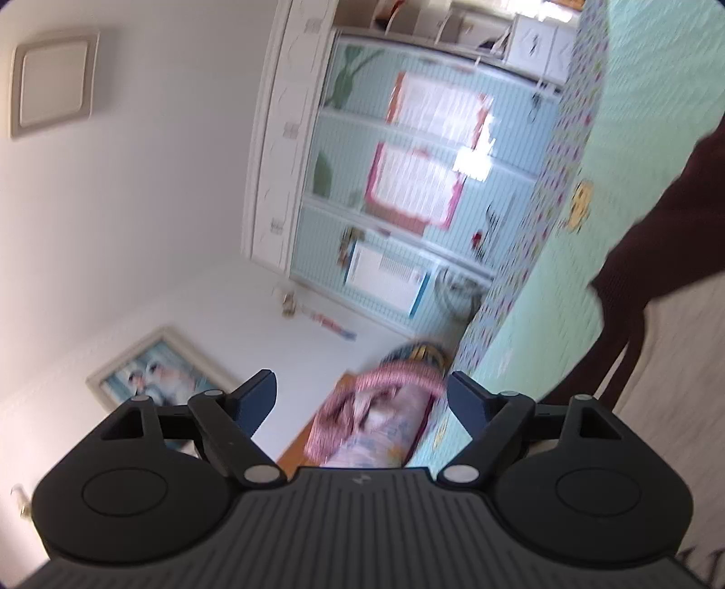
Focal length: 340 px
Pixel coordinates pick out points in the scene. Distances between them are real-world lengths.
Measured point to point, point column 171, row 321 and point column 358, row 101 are 6.6 ft apart.
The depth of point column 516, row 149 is 5.8 ft.
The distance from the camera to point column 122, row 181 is 5.0 ft.
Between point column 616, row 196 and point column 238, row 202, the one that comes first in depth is point column 616, row 196.
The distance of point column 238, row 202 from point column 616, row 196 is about 9.4 ft.
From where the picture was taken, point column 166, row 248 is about 7.1 ft away.
